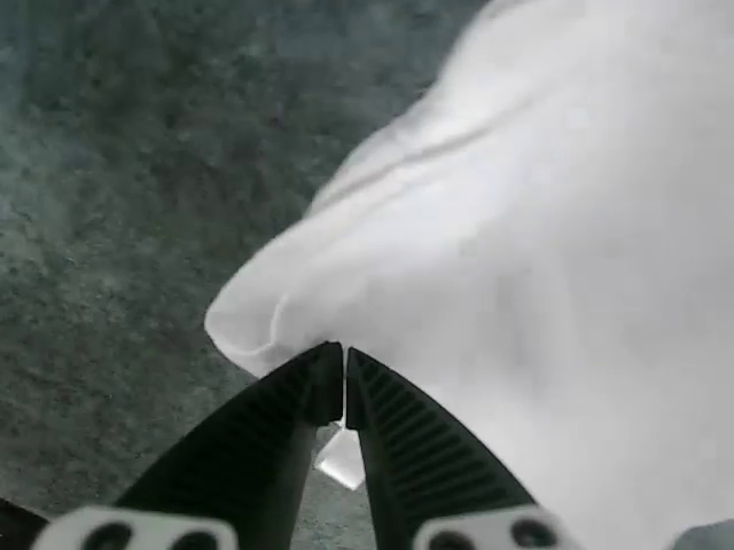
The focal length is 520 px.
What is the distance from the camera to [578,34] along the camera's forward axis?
11.2 centimetres

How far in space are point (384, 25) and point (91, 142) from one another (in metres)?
0.078

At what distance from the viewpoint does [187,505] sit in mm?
79

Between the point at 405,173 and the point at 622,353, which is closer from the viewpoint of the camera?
the point at 405,173

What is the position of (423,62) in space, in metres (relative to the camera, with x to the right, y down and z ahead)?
(0.010, -0.048, 0.116)

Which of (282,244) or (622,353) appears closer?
(282,244)

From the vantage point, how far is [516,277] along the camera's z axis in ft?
0.458

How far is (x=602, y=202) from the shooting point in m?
0.133

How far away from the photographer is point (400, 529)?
7.9cm

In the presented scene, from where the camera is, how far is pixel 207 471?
0.087 m

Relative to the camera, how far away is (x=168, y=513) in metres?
0.076

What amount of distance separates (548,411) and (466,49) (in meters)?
0.111

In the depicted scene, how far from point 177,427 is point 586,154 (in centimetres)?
16.1

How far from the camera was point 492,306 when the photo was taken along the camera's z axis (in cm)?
14.4

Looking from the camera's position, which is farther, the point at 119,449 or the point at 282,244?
the point at 119,449

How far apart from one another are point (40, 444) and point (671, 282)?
22.2 centimetres

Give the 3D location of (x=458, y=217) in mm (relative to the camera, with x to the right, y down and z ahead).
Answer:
(20, -15, 130)

